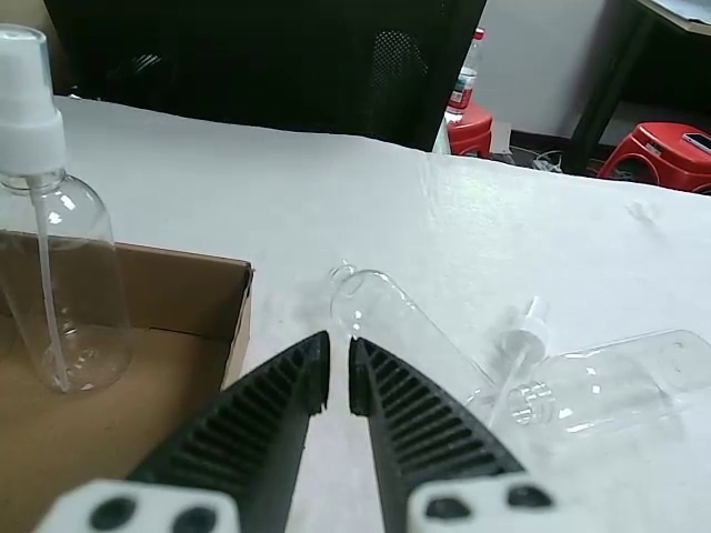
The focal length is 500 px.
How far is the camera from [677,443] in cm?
25.7

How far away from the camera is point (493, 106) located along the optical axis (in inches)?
78.99

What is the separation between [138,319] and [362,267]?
137mm

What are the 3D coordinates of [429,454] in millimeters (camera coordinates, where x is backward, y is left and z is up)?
(-89, -11, -33)

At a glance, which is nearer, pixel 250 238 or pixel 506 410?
pixel 506 410

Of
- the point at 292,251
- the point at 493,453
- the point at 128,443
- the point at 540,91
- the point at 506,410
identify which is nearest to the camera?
the point at 493,453

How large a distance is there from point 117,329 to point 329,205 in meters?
0.19

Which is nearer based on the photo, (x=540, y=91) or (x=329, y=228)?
(x=329, y=228)

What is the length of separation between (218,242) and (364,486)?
0.591ft

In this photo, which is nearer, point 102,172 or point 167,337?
point 167,337

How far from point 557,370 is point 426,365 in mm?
76

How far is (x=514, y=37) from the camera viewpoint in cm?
184.9

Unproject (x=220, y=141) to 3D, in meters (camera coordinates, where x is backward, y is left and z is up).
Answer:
(-0.420, 0.122, 0.105)

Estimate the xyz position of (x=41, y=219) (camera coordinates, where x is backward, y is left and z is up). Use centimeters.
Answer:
(-16.8, 10.9, 1.6)

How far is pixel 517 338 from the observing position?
0.947ft

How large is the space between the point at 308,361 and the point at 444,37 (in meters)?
0.44

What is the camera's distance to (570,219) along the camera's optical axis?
1.354ft

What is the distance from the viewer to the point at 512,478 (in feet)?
0.26

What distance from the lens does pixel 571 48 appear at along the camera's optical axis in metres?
1.87

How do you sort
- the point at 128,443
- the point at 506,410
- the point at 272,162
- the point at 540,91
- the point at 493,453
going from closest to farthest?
the point at 493,453
the point at 128,443
the point at 506,410
the point at 272,162
the point at 540,91

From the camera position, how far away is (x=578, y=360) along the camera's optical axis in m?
0.29

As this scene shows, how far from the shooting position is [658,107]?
185.2cm

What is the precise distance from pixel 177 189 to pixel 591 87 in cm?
200.3
